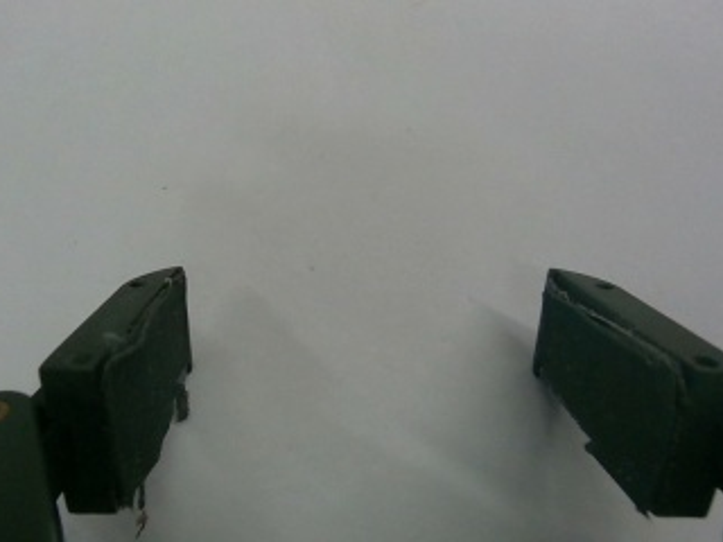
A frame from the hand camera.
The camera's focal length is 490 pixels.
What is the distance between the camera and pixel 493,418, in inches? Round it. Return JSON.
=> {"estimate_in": 4}
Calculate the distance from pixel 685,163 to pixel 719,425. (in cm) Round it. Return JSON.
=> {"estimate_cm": 11}
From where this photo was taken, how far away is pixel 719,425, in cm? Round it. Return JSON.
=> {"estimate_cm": 6}
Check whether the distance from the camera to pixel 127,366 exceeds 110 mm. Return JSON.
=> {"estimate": false}
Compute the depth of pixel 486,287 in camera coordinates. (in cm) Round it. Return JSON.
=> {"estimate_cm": 12}
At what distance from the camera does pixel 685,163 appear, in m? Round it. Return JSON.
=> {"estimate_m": 0.15}
